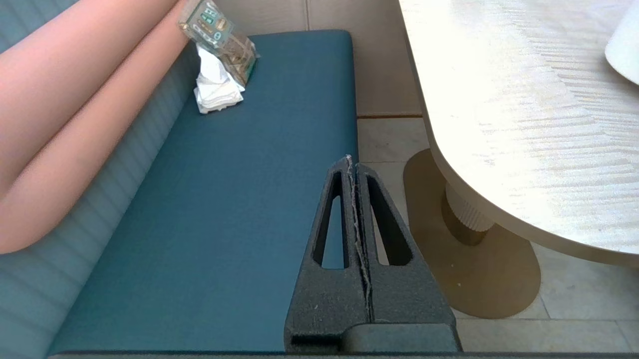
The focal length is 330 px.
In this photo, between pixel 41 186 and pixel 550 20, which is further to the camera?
pixel 550 20

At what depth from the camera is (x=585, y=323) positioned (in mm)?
935

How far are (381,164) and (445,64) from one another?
0.933 meters

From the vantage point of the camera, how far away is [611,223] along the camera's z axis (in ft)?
0.934

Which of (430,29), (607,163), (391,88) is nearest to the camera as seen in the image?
(607,163)

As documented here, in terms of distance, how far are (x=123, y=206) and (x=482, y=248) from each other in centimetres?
103.9

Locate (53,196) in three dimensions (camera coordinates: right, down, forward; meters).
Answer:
(-0.396, 0.018, 0.480)

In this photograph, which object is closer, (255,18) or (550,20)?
(550,20)

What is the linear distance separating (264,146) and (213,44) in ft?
1.188

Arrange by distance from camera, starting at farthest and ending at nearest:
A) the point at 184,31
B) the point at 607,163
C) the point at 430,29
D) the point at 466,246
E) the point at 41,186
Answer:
the point at 466,246 → the point at 184,31 → the point at 430,29 → the point at 41,186 → the point at 607,163

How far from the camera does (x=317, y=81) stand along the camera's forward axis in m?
0.977

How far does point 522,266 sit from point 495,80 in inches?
31.80

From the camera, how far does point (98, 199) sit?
0.606 meters

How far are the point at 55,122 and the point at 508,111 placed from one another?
25.53 inches

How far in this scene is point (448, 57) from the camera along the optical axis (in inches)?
19.61

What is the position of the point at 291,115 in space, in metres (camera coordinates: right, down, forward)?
(-0.076, -0.184, 0.870)

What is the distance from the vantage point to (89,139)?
21.60 inches

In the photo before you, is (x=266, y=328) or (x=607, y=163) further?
(x=266, y=328)

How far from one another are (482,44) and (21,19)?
0.728 metres

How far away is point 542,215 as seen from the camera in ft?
0.959

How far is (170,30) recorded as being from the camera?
0.809 m

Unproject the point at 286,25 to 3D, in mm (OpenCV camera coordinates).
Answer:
(-135, -639, 1304)

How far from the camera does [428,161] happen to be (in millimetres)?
1356
